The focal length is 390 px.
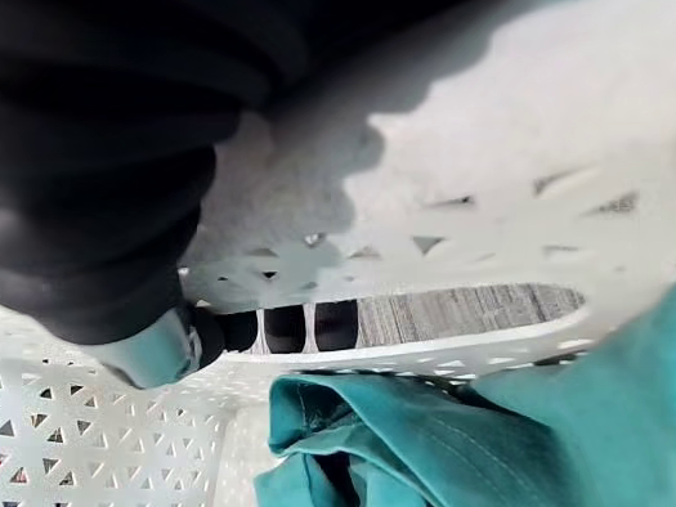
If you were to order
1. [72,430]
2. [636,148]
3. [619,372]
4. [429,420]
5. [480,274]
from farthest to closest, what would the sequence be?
1. [72,430]
2. [429,420]
3. [619,372]
4. [480,274]
5. [636,148]

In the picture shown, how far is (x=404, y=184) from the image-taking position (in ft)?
0.208

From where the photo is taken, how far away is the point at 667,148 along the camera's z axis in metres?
0.054

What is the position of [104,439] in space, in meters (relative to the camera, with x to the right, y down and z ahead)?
(-0.115, 0.092, 0.189)

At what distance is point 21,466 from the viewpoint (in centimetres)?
15.6

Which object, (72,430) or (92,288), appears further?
(72,430)

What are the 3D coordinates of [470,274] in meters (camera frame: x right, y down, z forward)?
(0.029, 0.005, 0.087)

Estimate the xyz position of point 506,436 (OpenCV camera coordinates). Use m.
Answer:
(0.055, 0.060, 0.132)

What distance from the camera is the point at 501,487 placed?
12.2 centimetres

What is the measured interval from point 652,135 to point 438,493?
4.30 inches

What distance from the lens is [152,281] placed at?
0.065 metres

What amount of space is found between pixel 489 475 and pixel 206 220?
115 millimetres

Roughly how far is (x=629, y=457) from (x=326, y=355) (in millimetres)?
91

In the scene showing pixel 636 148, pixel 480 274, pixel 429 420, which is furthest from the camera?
pixel 429 420

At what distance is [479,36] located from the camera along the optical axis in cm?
4.7

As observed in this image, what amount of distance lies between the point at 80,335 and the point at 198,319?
0.122 feet

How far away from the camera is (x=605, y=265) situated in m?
0.082

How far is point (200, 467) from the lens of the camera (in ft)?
0.787

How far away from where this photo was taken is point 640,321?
0.335 ft

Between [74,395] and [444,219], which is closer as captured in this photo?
[444,219]

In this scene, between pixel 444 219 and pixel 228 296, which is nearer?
pixel 444 219

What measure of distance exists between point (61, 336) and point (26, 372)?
0.429 feet

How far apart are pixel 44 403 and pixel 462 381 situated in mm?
180
